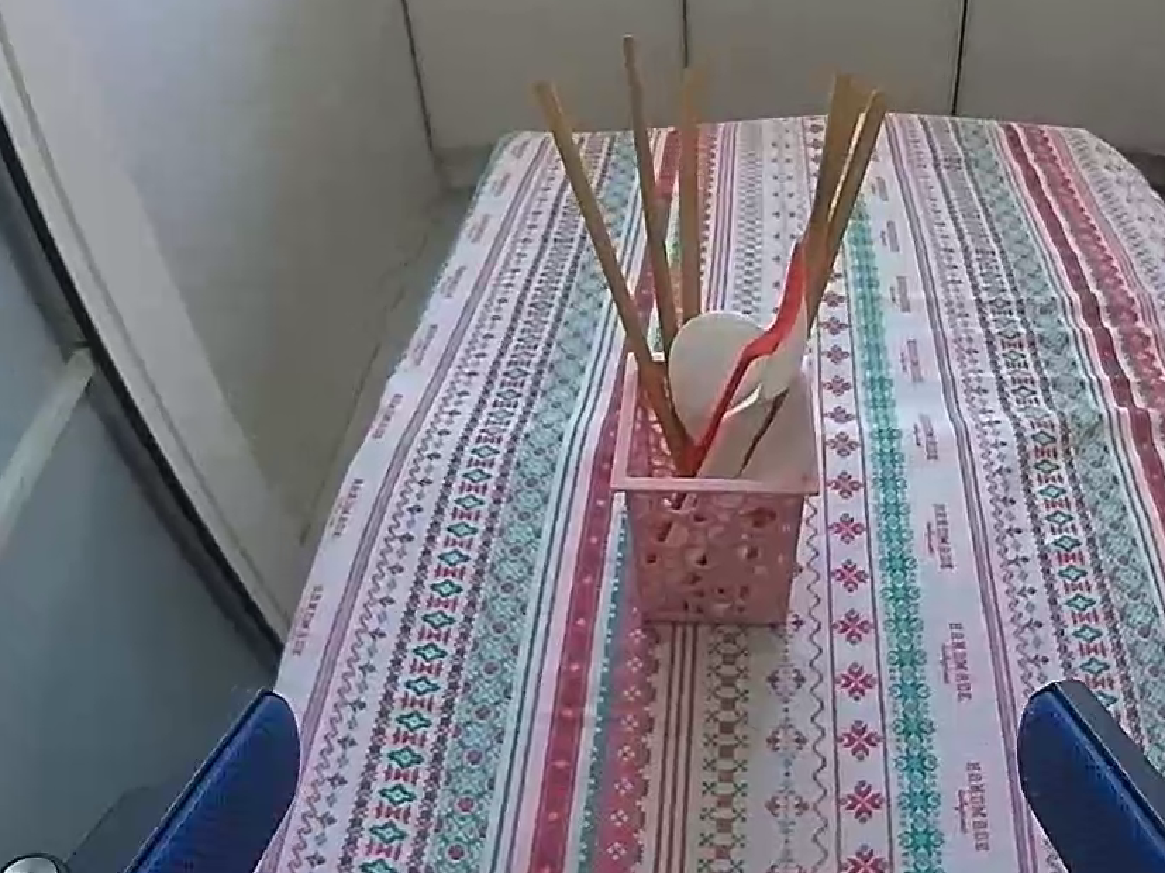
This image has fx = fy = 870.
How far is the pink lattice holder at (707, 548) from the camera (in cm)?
33.4
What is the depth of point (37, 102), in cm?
29.5
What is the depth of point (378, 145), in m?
1.050
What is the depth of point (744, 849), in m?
0.319
